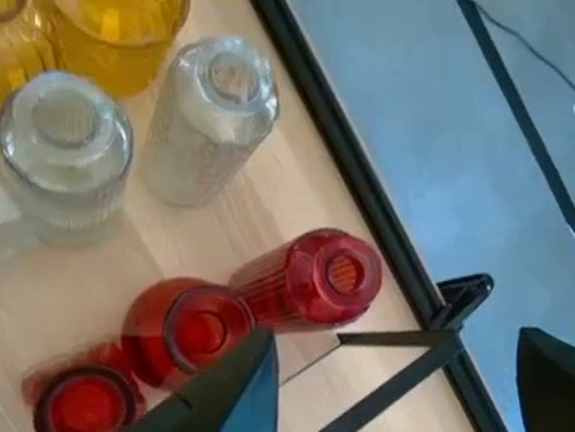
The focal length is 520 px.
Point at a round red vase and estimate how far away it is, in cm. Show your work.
Pixel: (309, 286)
Opposite edges: (290, 243), (332, 324)
Size in pixels = √((332 − 290)² + (324 − 243)²) = 91 px
Real size ≈ 4.4 cm
Distance = focal length × real size ÷ size in pixels = 520 × 4.4 ÷ 91 = 25.1 cm
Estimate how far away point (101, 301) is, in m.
0.31
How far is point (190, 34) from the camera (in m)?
0.40
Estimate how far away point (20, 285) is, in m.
0.29
